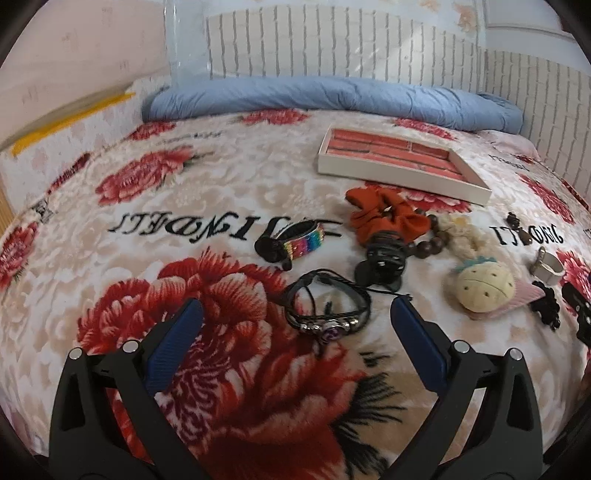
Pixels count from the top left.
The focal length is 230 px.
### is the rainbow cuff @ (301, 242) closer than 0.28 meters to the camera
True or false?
true

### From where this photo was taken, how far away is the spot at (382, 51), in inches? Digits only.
37.4

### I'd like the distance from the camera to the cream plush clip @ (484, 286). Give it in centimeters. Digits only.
14.1

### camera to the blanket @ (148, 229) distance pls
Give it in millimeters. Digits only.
264

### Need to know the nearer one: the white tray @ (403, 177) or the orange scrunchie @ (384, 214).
orange scrunchie

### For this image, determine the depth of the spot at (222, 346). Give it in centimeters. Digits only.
14.6

